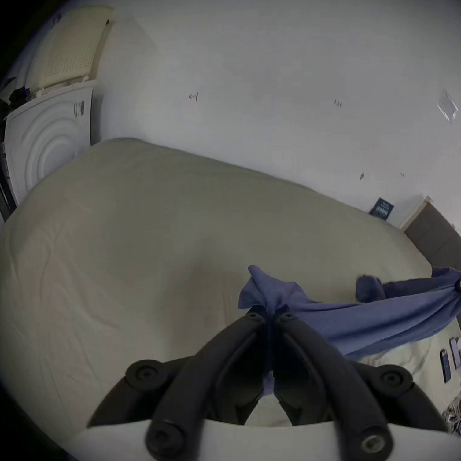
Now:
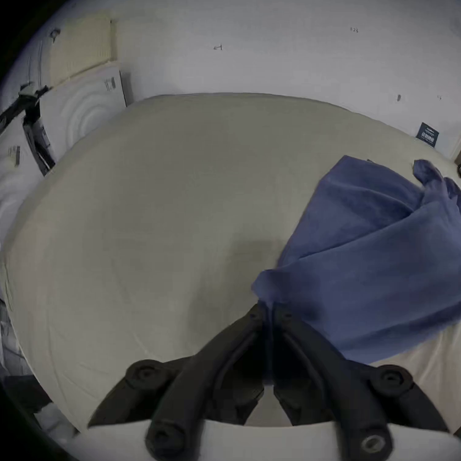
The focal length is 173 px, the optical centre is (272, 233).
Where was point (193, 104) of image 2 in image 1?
[152, 179]
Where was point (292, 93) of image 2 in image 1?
[256, 164]
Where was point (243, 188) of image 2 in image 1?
hidden
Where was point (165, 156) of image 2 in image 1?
[128, 304]
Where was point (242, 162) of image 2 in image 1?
[202, 330]
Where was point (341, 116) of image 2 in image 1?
[300, 208]
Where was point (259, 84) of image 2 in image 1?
[225, 150]
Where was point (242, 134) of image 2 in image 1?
[199, 275]
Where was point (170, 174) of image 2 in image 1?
[142, 339]
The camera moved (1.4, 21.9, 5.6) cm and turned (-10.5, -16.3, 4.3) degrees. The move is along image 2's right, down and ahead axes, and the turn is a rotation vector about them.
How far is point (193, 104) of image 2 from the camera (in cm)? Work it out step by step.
Match in image 1: (152, 179)
Lens distortion: too large to triangulate
Estimated depth ≈ 46.4 cm
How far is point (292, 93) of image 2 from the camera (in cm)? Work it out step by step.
Match in image 1: (256, 164)
Lens distortion: too large to triangulate
Estimated depth ≈ 68.3 cm
